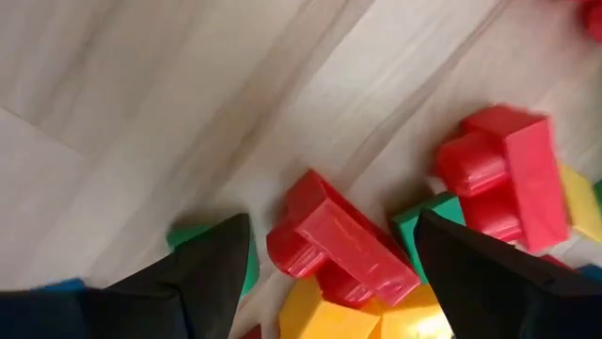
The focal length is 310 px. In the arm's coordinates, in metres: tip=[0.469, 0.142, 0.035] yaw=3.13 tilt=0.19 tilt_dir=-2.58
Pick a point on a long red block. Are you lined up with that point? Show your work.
Long red block: pixel (340, 239)
Going straight down, the gripper lands at: (327, 216)
Offset right in the image: about 0.005 m
Offset up in the image: about -0.010 m
Image right, in the arm's axes = (cos(yaw), sin(yaw)) = (cos(3.13), sin(3.13)) = (-1.000, 0.012)
Image up, in the arm's axes = (-sin(yaw), cos(yaw)) = (-0.012, -1.000)
Move = offset right * image right + offset up * image up = 0.005 * (-1.000, 0.012) + (-0.010) * (-0.012, -1.000) = (-0.005, 0.010) m
Goal = tip + move = (0.469, 0.142) + (-0.005, 0.010) = (0.464, 0.152) m
Distance to move = sqrt((-0.005)^2 + 0.010^2) = 0.011 m
Lined up (within 0.02 m)? 0.011 < 0.02, so yes
